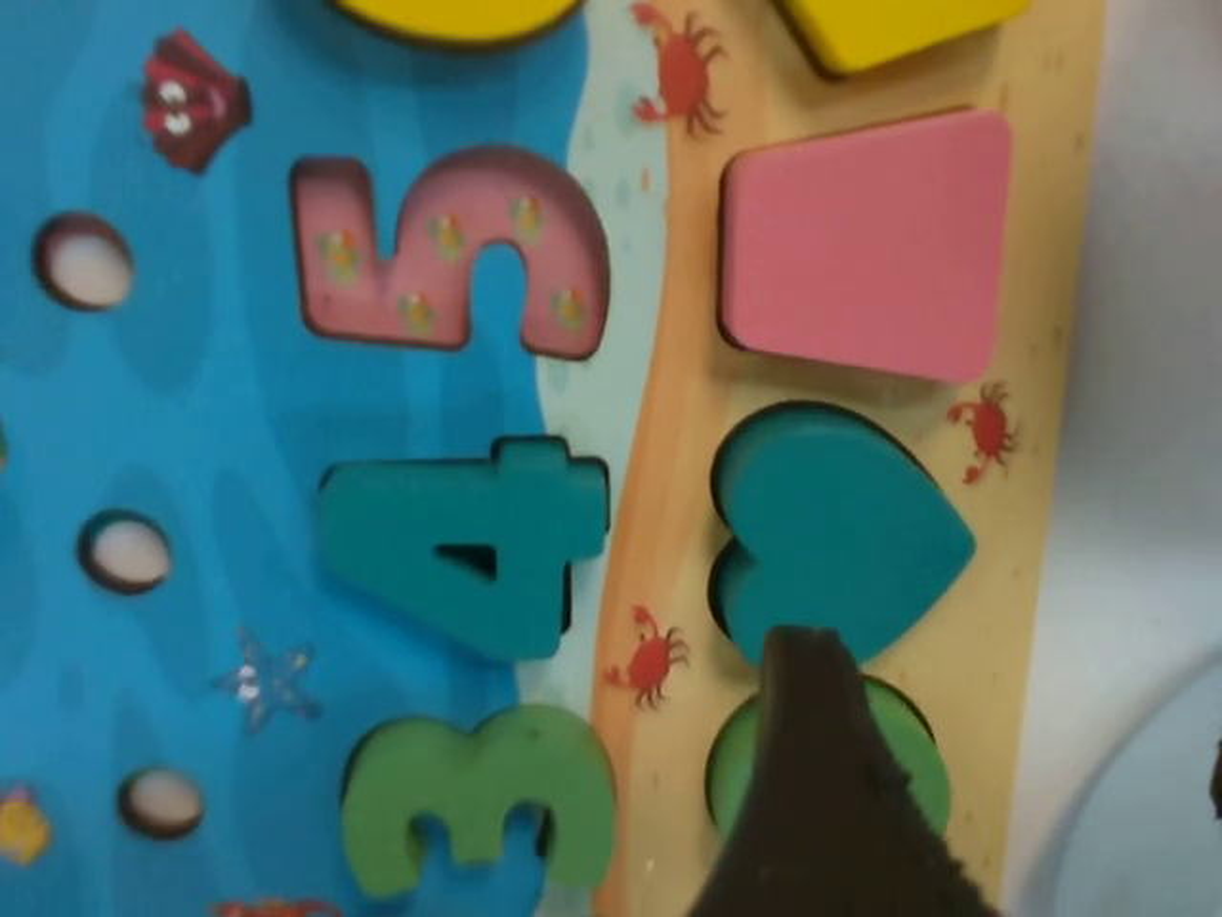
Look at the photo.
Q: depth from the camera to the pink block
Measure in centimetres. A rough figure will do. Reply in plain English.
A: It's about 15 cm away.
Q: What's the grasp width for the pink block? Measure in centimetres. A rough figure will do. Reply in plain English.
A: About 4 cm, judging by the image.
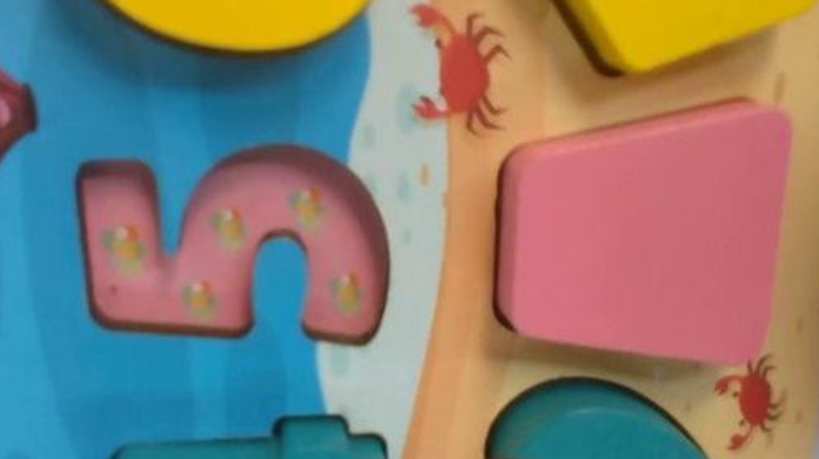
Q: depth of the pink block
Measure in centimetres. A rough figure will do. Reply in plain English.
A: It's about 13 cm away.
